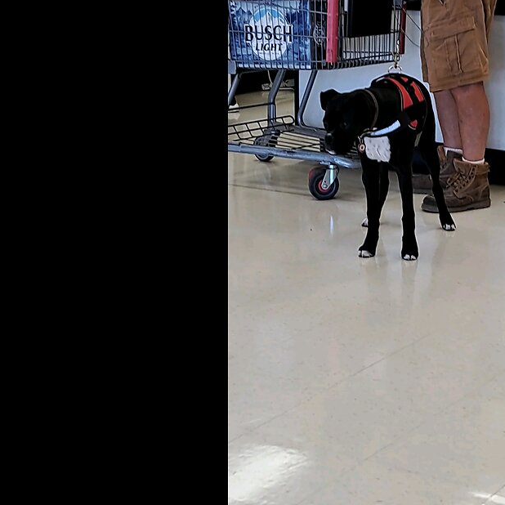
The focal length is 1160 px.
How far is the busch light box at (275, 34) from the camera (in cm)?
440.2
